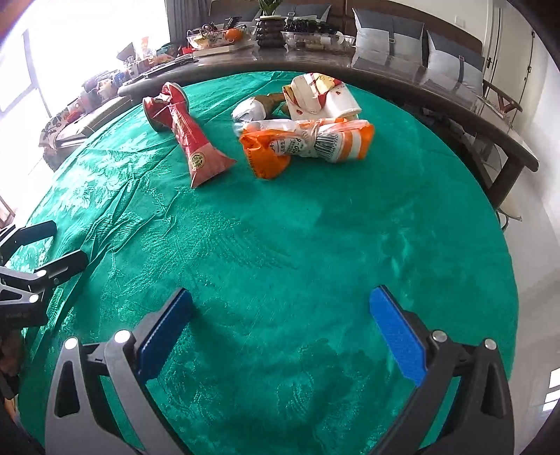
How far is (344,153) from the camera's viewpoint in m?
0.156

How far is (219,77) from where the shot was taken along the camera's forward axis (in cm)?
39.5

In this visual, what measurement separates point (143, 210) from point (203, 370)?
129mm

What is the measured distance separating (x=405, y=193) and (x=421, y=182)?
0.030 meters

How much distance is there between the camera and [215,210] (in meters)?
0.147

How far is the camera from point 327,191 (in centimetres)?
15.5

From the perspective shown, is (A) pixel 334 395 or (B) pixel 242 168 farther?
(B) pixel 242 168

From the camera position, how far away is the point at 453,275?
111 mm

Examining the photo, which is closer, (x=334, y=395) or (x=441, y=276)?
(x=334, y=395)

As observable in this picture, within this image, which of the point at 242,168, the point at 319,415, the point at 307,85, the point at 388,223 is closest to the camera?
the point at 319,415

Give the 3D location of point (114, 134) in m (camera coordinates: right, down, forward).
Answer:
(-0.282, -0.168, 0.257)

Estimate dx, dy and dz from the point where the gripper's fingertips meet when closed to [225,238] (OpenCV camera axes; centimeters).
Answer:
(-3.5, -3.3, 0.4)

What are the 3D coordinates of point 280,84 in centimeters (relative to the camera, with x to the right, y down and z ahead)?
(0.2, -25.4, 30.7)

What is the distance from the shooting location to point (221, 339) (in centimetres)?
9.8

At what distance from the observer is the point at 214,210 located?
0.147 metres

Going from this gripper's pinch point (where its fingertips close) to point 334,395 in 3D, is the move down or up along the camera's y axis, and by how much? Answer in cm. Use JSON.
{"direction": "down", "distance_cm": 4.2}

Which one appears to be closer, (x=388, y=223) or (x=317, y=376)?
(x=317, y=376)

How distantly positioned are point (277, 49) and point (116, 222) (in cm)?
66.9

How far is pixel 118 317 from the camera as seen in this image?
10.0 centimetres

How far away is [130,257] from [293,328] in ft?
0.386

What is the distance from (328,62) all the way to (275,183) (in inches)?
15.05

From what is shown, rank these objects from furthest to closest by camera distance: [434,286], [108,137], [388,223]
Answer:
[108,137]
[388,223]
[434,286]

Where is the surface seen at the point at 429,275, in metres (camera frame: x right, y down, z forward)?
(0.098, 0.028, 0.113)

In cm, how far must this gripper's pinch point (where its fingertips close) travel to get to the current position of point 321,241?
4.0

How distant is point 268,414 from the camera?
7.5cm

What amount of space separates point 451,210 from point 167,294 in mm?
227

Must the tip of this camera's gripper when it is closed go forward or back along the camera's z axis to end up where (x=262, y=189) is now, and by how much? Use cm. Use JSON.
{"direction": "forward", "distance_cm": 2.9}
